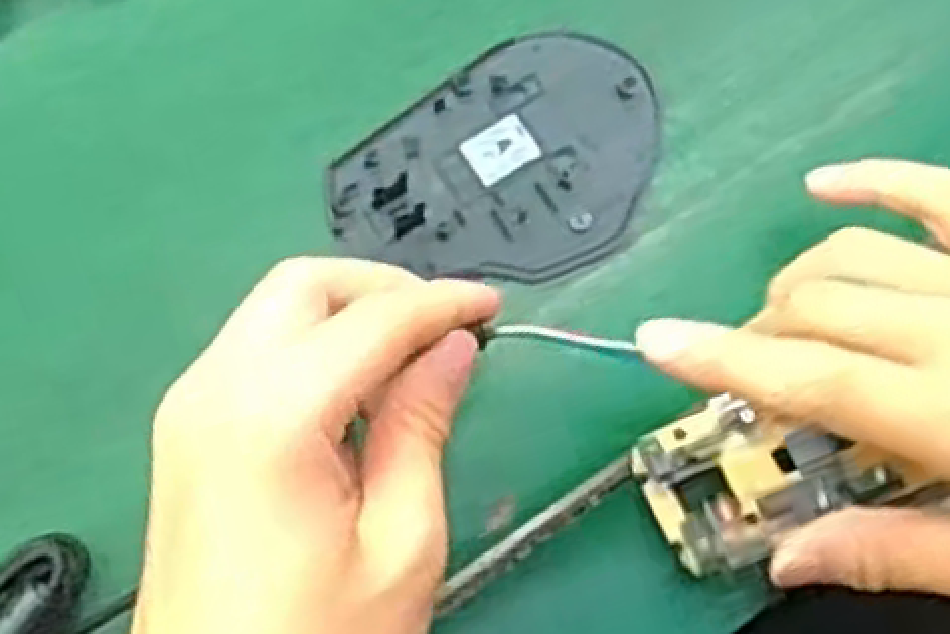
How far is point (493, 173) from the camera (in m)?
0.421
